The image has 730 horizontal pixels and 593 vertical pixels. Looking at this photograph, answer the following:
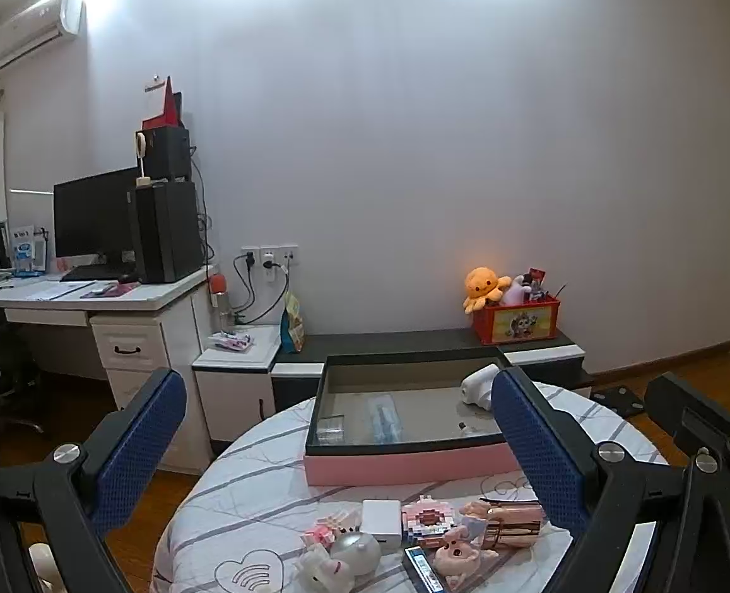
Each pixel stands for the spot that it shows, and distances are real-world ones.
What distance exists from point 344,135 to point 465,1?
824 mm

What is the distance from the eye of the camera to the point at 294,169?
1.46 meters

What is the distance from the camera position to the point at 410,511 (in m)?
0.33

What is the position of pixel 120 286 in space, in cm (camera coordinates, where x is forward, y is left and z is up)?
(122.0, 88.7, 2.1)

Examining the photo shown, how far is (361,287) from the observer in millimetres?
1584

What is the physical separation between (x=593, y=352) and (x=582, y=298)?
30.3 centimetres

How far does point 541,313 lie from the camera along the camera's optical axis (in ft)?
4.59

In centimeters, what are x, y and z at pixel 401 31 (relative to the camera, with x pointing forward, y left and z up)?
(131.1, -17.0, 106.5)

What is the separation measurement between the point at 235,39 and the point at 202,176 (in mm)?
624

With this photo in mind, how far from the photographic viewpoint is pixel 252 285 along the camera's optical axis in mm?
1576

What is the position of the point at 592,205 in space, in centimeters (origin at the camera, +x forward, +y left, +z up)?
(148.6, -102.5, 37.8)

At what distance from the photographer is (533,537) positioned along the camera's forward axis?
26.9cm

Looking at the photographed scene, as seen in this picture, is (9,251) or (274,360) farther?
(9,251)

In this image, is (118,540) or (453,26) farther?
(453,26)

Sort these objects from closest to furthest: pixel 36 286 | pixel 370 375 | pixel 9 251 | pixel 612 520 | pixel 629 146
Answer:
pixel 612 520
pixel 370 375
pixel 36 286
pixel 629 146
pixel 9 251

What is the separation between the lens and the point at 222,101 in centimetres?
138.6

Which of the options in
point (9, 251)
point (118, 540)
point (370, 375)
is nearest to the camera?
point (370, 375)

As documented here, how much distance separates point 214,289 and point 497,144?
50.48 inches

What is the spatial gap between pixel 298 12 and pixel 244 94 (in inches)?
17.01

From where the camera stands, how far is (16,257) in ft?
4.95

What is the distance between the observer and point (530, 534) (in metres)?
0.27

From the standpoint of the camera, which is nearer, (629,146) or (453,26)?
(453,26)

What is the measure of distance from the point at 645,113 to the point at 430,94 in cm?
111.7
